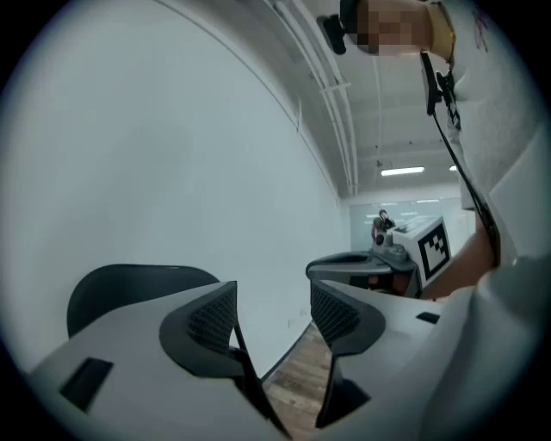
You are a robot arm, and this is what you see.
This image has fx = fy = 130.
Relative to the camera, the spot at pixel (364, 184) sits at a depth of 3581 mm.
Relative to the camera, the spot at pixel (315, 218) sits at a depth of 1367 mm.
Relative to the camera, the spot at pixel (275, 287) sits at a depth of 675 mm.
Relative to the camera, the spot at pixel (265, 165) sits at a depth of 662 mm.
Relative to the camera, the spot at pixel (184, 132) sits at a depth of 314 mm.
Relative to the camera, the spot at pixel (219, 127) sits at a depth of 420 mm.
